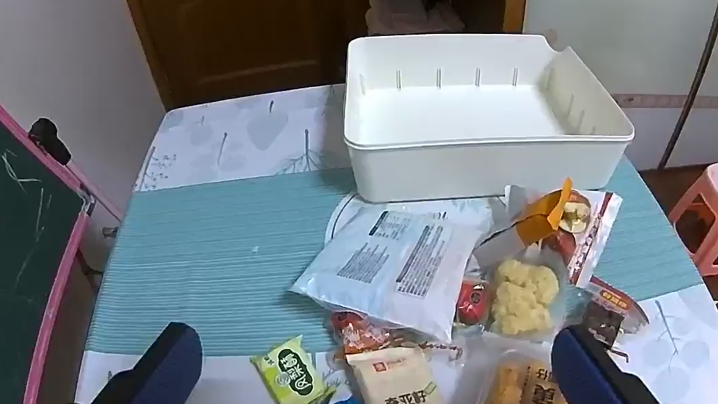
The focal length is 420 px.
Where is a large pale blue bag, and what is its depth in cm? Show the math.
Pixel: (395, 262)
Endpoints: (330, 240), (461, 279)
Apparent span = √((461 - 330)² + (279 - 240)²) = 137 px
Actual span ≈ 13.2 cm
Depth = focal length × actual span / apparent span = 420 × 13.2 / 137 = 40.5 cm
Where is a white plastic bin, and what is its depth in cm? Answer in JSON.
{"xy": [483, 157], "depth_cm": 41.8}
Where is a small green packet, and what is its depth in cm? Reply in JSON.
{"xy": [291, 377], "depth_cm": 33.7}
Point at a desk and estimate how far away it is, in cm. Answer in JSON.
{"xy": [212, 245], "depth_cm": 45.7}
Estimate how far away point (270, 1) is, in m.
1.420
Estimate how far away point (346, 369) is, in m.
0.353
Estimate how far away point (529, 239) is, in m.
0.356
